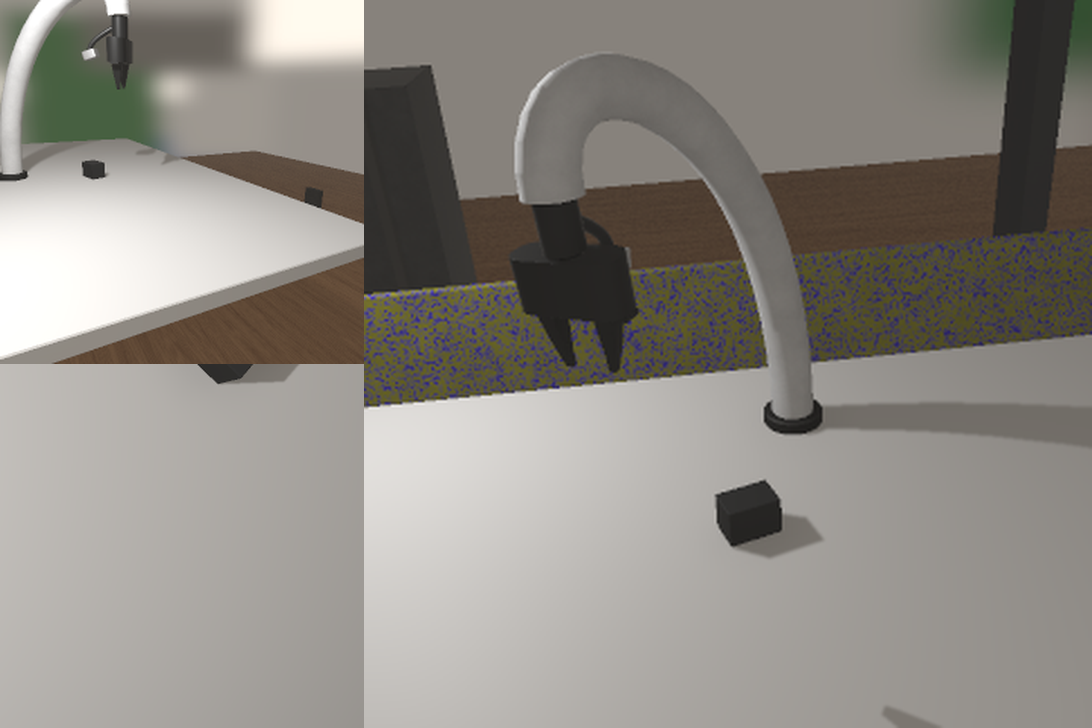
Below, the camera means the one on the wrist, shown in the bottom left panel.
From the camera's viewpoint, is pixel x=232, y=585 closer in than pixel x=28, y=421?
no
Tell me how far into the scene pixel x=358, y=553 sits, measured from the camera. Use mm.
430 mm
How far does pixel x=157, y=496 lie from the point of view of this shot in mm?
376 mm
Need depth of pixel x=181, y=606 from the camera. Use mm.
405 mm
